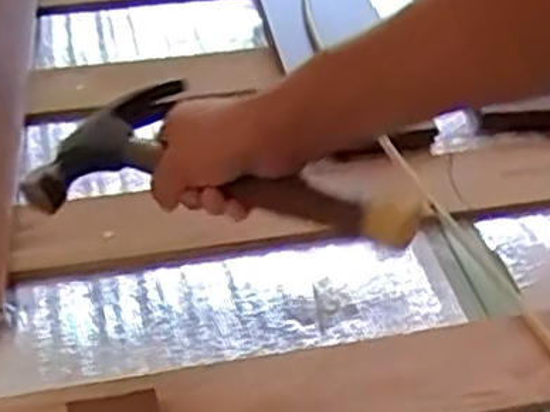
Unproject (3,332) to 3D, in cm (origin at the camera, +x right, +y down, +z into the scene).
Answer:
(-20.3, 9.4, 63.7)

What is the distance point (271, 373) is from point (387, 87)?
8.51 inches

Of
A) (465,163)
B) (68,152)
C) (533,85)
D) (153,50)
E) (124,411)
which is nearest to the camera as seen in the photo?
(533,85)

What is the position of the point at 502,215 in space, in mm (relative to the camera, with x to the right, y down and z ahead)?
(195, 9, 759)

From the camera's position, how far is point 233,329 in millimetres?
653

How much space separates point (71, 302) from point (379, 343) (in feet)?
0.782

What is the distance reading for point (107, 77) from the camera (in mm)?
903

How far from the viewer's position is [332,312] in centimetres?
66.6

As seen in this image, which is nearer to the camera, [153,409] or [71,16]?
[153,409]

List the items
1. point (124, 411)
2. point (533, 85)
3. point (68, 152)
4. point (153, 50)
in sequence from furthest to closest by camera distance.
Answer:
1. point (153, 50)
2. point (68, 152)
3. point (124, 411)
4. point (533, 85)

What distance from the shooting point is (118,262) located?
703mm

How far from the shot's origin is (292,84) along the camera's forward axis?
0.557m

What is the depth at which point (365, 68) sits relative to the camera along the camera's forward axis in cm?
52.8

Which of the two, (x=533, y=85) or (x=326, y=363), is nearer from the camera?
(x=533, y=85)

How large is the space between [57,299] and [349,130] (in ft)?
0.880

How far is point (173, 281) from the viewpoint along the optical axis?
68.6 centimetres

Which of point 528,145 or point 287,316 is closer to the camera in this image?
point 287,316

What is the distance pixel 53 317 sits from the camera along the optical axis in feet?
2.150

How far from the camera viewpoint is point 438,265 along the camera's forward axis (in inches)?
27.69

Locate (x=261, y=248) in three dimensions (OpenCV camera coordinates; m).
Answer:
(-0.011, 0.035, 0.720)

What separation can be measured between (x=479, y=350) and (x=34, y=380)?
0.322 meters

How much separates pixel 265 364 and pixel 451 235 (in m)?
0.211

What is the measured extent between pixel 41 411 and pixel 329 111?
275mm
